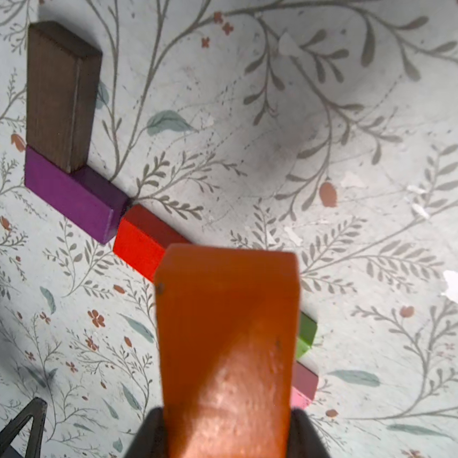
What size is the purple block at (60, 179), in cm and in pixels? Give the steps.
Real size ≈ 6.6 cm
Opposite edges: (26, 153), (118, 223)
Size in the image = √((118 − 26)² + (223 − 153)²) = 116 px
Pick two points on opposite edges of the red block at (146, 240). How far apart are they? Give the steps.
Real size ≈ 3.2 cm
Opposite edges: (128, 264), (162, 221)
Size in the image = √((162 − 128)² + (264 − 221)²) = 55 px
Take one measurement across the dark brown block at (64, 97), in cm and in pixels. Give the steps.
Real size ≈ 3.7 cm
Opposite edges: (27, 96), (96, 98)
Size in the image = √((96 − 27)² + (98 − 96)²) = 69 px
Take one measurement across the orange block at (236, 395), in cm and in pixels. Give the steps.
Real size ≈ 2.8 cm
Opposite edges: (163, 395), (288, 395)
Size in the image = 288 − 163 = 125 px
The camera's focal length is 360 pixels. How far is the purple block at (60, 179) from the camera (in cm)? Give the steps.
Distance from the camera = focal length × real size / size in the image = 360 × 6.6 / 116 = 20.5 cm
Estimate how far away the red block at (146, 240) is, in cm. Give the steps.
Distance from the camera = focal length × real size / size in the image = 360 × 3.2 / 55 = 20.9 cm
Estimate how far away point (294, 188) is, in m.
0.160
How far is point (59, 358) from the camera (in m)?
0.355
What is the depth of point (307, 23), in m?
0.129
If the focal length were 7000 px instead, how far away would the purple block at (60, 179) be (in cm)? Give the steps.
Distance from the camera = focal length × real size / size in the image = 7000 × 6.6 / 116 = 398.3 cm
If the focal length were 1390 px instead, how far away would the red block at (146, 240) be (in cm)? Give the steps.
Distance from the camera = focal length × real size / size in the image = 1390 × 3.2 / 55 = 80.9 cm
